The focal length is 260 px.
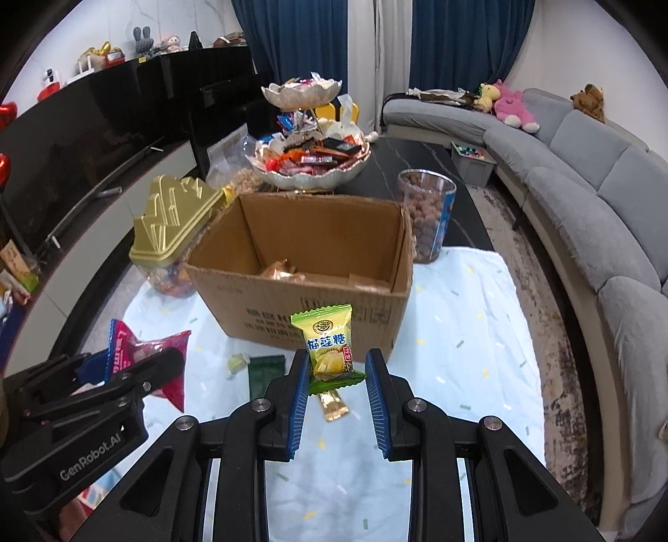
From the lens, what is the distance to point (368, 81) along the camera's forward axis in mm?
1795

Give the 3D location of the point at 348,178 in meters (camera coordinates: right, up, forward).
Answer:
(0.021, 0.224, 0.500)

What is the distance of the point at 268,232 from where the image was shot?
36.9 centimetres

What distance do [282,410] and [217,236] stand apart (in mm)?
276

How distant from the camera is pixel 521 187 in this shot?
1004 mm

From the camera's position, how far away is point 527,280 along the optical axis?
91.5 centimetres

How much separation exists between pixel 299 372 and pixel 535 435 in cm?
35.0

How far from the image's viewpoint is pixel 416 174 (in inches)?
15.84

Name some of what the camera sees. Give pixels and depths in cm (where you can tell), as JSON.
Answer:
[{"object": "pale wrapped sweet", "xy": [236, 362], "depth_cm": 31.5}, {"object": "dark table", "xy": [422, 164], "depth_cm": 73.7}, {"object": "open cardboard box", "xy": [317, 304]}, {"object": "green packet", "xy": [262, 373], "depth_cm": 30.8}, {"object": "gold wrapper", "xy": [333, 404], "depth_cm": 28.2}, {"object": "pale blue cloth", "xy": [468, 333], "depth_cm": 34.1}]

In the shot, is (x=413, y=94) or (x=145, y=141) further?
(x=413, y=94)

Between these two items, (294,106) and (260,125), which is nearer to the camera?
(294,106)

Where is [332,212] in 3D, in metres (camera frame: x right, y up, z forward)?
(-0.007, 0.096, 0.322)

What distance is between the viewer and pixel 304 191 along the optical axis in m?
0.488

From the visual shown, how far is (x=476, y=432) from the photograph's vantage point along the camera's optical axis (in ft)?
0.214

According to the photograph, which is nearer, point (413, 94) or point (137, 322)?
point (137, 322)

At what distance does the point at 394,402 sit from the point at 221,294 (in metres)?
0.230

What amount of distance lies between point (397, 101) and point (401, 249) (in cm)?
184.5

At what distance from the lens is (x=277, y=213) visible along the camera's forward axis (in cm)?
33.9
